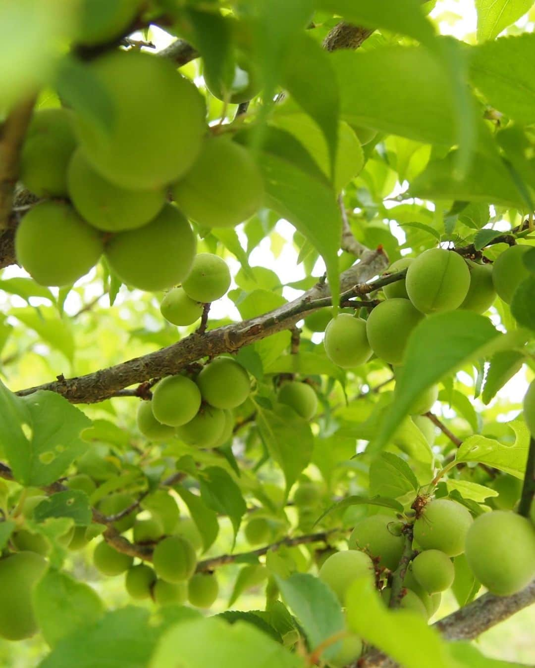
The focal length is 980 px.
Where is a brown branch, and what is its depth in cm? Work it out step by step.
Location: (217, 339)
Edges: (22, 395), (402, 272)
Size in the image = √((402 - 22)² + (395 - 272)²) = 399 px
Real size ≈ 20.9 cm
Distance from the camera = focal length × real size / size in the image = 980 × 20.9 / 399 = 51.3 cm
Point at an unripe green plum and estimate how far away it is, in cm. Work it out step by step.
Location: (143, 122)
Edges: (139, 52), (147, 188)
Size in the image = √((147 - 139)² + (188 - 52)²) = 136 px
Real size ≈ 3.8 cm
Distance from the camera = focal length × real size / size in the image = 980 × 3.8 / 136 = 27.4 cm
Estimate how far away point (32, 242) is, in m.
0.311
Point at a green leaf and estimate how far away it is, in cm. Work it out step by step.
Location: (440, 358)
Edges: (368, 447), (484, 317)
Size in the image = √((484 - 368)² + (447 - 317)²) = 174 px
Real size ≈ 5.4 cm
Distance from the camera = focal length × real size / size in the image = 980 × 5.4 / 174 = 30.4 cm
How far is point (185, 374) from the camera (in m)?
0.538
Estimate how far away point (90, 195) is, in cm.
29.5
